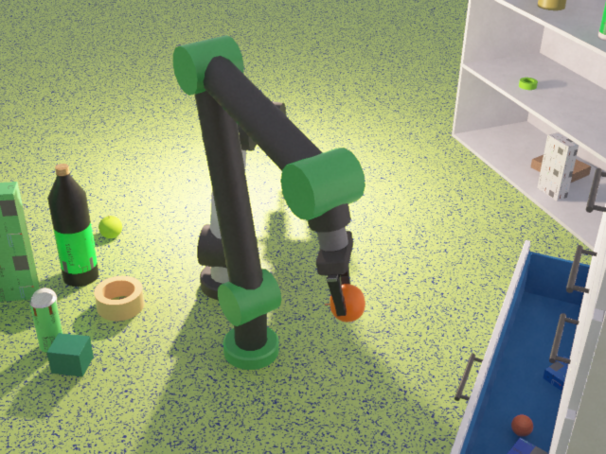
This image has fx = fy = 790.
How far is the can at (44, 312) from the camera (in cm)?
177.0
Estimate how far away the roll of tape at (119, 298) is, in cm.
179.4
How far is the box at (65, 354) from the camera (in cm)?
170.0
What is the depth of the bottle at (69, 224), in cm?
178.8
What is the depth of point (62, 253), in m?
1.88
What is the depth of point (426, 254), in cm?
206.2
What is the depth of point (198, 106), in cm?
148.7
